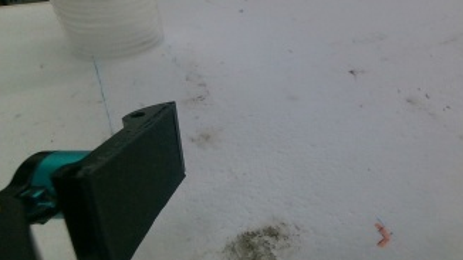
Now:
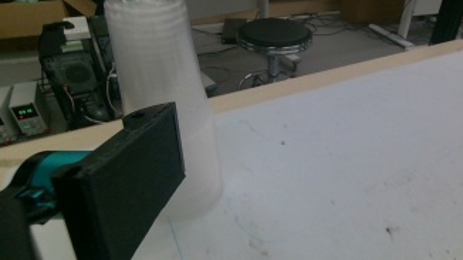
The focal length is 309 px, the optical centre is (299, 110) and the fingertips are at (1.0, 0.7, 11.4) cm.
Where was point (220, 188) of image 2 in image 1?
[161, 38]
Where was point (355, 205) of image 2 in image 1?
[316, 54]
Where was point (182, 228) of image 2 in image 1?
[108, 65]
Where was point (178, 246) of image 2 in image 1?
[99, 78]
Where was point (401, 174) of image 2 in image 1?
[372, 34]
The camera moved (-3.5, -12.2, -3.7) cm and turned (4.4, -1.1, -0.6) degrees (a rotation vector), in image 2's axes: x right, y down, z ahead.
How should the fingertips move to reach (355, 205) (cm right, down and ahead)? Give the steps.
Match in image 1: (316, 54)
Lens distortion: small
Without the rotation = (316, 54) rotated by (-4.4, 1.1, 0.6) degrees = (322, 78)
Disparity in y = 78 − 205 = -127 px
Pixels from centre = 78 − 110 = -32 px
Depth = (focal length × move down − pixels from centre × move ahead) ÷ disparity = (309 × (-12.2) − (-32) × (-3.7)) ÷ (-127) = (-3769.8 − 118.4) ÷ (-127) = -3888.2 ÷ (-127) = 30.6 cm
Right of the camera = (x − centre x) × depth ÷ focal length = (355 − 299) × 30.6 ÷ 309 = 5.5 cm
Down from the camera = (y − centre y) × depth ÷ focal length = (205 − 110) × 30.6 ÷ 309 = 9.4 cm
From the fingertips = (right, down, depth) − fingertips = (5.5, 9.4, 30.6) − (1.0, 0.7, 11.4) = (4.5, 8.7, 19.2) cm
Would closing now pinch that exact spot? no
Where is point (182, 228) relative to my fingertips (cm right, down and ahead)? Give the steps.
Match in image 1: (108, 65)
Lens distortion: small
Without the rotation = (108, 65) rotated by (-4.4, 1.1, 0.6) degrees = (118, 87)
Disparity in y = 87 − 228 = -141 px
Pixels from centre = 87 − 110 = -23 px
Depth = (focal length × move down − pixels from centre × move ahead) ÷ disparity = (309 × (-12.2) − (-23) × (-3.7)) ÷ (-141) = (-3769.8 − 85.1) ÷ (-141) = -3854.9 ÷ (-141) = 27.3 cm
Right of the camera = (x − centre x) × depth ÷ focal length = (182 − 299) × 27.3 ÷ 309 = -10.3 cm
Down from the camera = (y − centre y) × depth ÷ focal length = (228 − 110) × 27.3 ÷ 309 = 10.4 cm
From the fingertips = (right, down, depth) − fingertips = (-10.3, 10.4, 27.3) − (1.0, 0.7, 11.4) = (-11.3, 9.7, 15.9) cm
Would closing now pinch that exact spot? no
